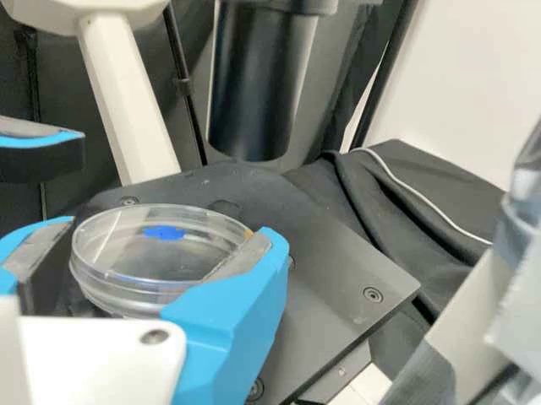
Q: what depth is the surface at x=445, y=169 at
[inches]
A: Roughly 35.7 in
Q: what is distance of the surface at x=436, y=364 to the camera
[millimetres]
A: Roughly 129 mm
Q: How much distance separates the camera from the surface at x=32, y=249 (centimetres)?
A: Roughly 9.7 cm
